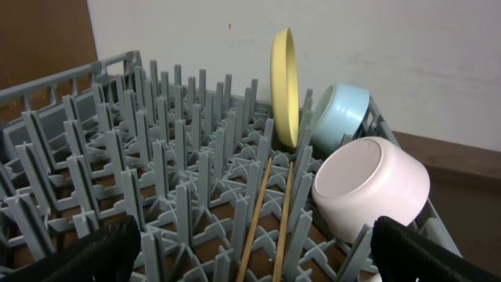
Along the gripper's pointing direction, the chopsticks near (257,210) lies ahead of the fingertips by 6.4 inches.
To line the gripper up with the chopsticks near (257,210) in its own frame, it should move 0.2 inches to the right and 5.2 inches down.
